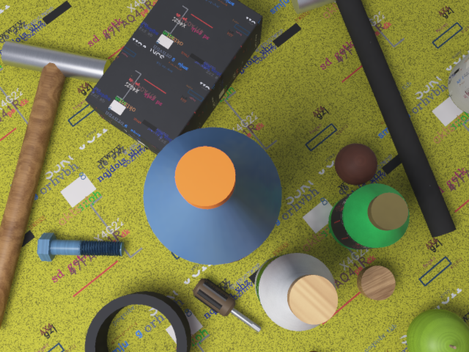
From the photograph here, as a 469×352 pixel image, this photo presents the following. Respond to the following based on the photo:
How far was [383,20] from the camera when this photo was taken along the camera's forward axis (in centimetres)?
61.6

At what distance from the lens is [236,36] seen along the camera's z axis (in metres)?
0.54

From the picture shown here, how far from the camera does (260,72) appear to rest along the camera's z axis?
1.995 ft

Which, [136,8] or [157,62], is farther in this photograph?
[136,8]

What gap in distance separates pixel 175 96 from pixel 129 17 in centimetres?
14.6

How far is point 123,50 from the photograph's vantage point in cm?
53.9

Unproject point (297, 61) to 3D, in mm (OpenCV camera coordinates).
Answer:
(68, -125, 610)

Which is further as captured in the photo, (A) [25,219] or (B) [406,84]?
(B) [406,84]

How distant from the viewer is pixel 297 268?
40.8 cm

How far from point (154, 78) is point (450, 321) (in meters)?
0.36

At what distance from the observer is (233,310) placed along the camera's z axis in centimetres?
55.7

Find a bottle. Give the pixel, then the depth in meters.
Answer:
[210, 188], 0.276 meters

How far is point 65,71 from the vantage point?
0.59 meters

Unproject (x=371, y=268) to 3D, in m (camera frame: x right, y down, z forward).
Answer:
(0.136, 0.092, 0.555)

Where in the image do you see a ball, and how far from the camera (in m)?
(355, 163), 0.549 m

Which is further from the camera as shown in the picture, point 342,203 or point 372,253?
point 372,253

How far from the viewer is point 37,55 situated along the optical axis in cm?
58.5

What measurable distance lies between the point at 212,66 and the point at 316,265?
22.3 cm

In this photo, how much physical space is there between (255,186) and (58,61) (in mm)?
351
